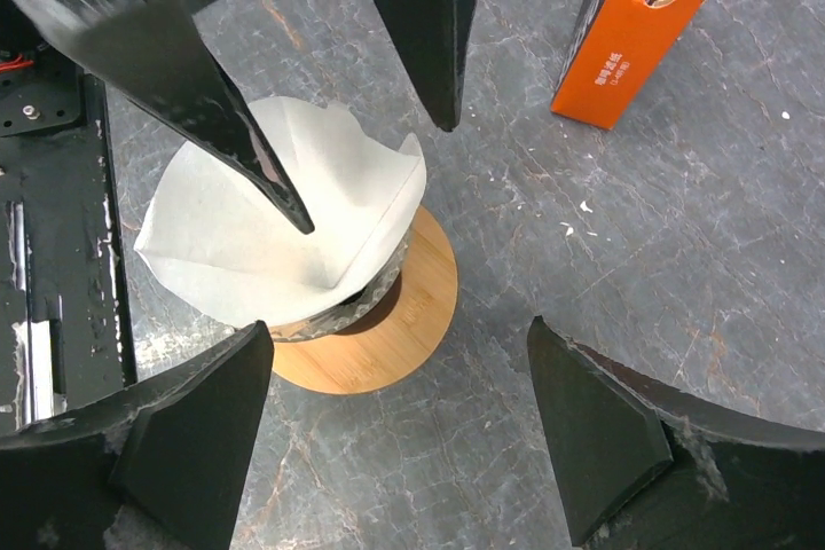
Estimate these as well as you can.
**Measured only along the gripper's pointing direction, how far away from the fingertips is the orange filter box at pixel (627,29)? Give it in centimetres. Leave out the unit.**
23.7

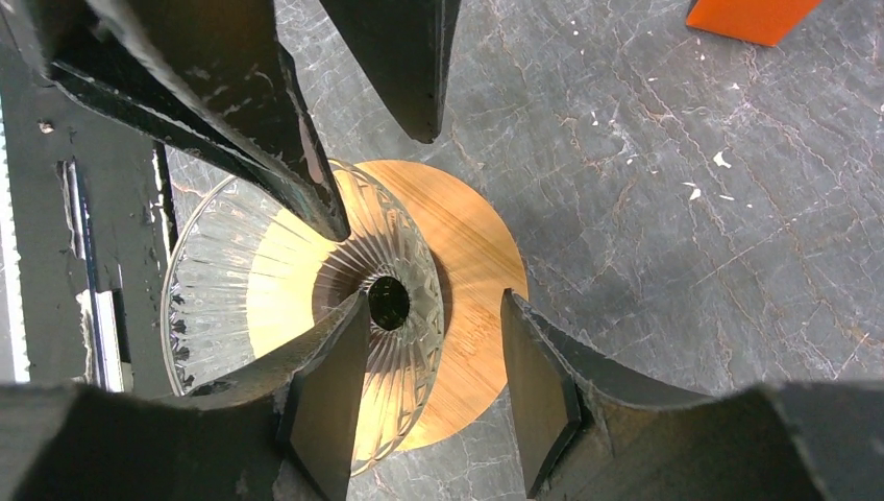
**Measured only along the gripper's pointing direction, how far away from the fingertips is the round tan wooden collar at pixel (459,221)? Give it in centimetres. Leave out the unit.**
4.5

